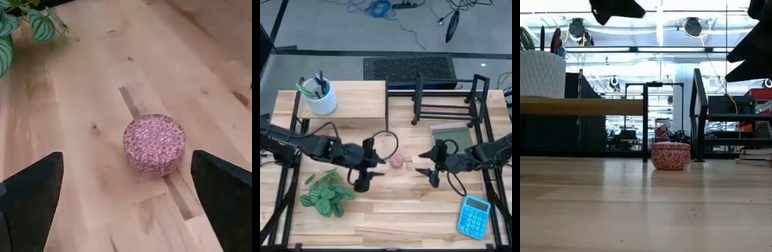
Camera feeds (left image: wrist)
| the small round tin seen at column 154, row 144 distance along gripper axis (inches) | 5 |
| the small round tin seen at column 154, row 144 left/right of gripper | right |
